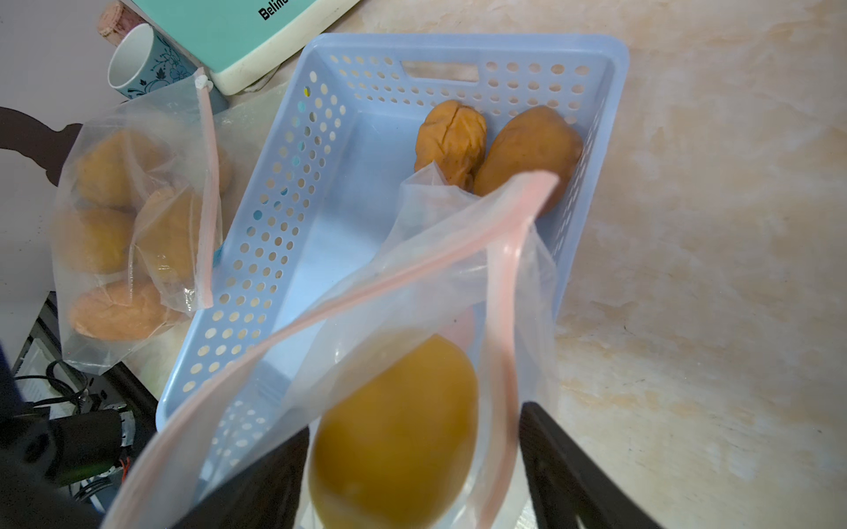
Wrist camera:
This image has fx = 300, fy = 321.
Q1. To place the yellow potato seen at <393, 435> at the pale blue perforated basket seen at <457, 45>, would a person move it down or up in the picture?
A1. up

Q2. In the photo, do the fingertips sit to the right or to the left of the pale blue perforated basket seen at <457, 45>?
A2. left

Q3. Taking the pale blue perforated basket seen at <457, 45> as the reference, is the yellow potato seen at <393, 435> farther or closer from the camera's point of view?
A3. closer

